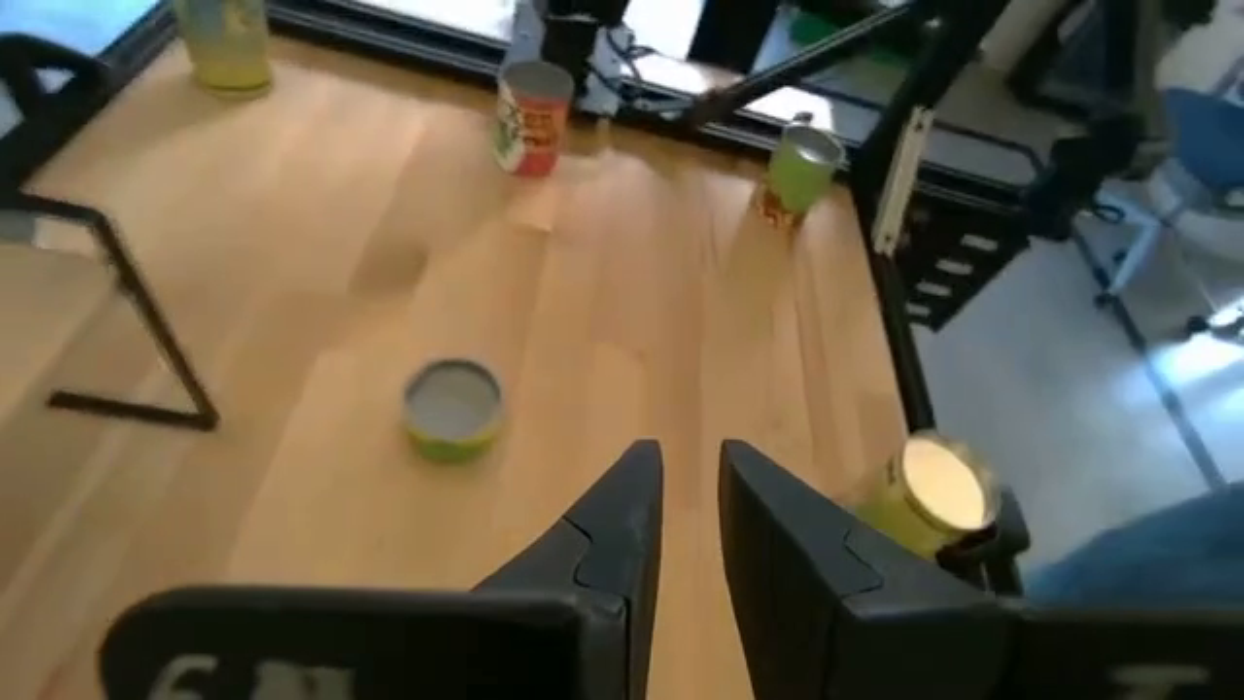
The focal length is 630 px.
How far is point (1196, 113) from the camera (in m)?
2.104
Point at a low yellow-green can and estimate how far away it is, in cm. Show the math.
Location: (451, 397)
Edges: (452, 358), (452, 461)
Span in the image = 461 − 358 = 103 px
Real span ≈ 7.0 cm
Distance = focal length × real span ÷ span in the image = 630 × 7.0 ÷ 103 = 42.8 cm
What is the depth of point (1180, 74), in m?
2.390
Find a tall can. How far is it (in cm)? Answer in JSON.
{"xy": [230, 76], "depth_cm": 56.0}
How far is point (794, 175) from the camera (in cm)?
61.6
